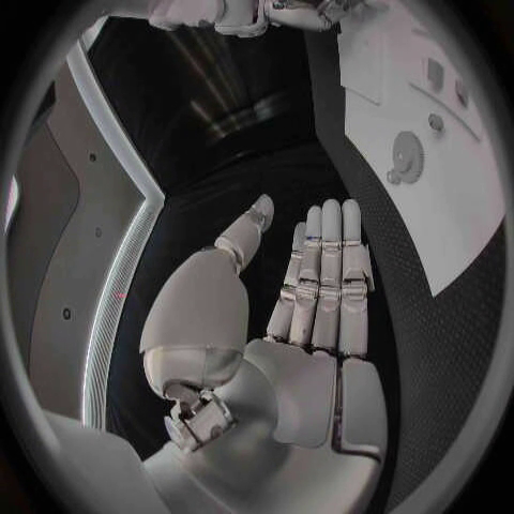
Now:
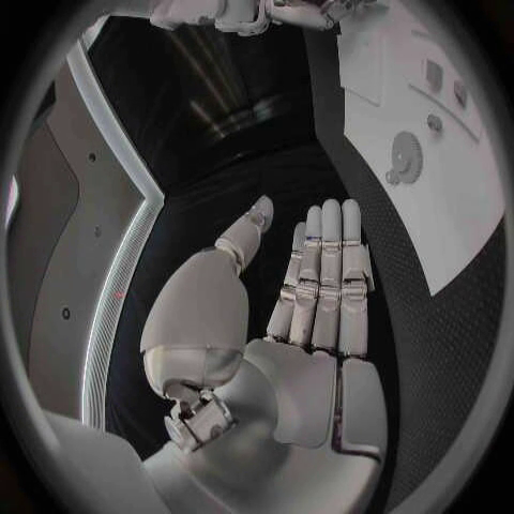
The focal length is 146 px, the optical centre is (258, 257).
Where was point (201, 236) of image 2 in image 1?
[201, 235]
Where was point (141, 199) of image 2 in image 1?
[142, 199]
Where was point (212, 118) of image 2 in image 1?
[212, 117]
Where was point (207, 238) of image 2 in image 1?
[207, 237]
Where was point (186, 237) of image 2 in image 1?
[187, 237]
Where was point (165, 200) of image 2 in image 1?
[165, 200]
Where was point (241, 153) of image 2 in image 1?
[241, 153]
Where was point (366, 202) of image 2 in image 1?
[367, 202]
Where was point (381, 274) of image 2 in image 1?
[382, 274]
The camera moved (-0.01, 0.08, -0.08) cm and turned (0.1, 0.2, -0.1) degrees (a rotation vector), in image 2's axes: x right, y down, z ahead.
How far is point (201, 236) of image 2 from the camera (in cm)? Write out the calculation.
Same point in image 1: (201, 235)
Lens distortion: small
With the camera's turn undone = (201, 235) rotated by (-0.1, -0.2, 0.1) degrees = (200, 235)
Parallax in x = 200 - 201 = -1 px, too small to triangulate
Depth ≈ 117.5 cm
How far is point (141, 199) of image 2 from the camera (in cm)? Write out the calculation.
Same point in image 1: (142, 199)
Lens distortion: too large to triangulate
Depth ≈ 150.7 cm
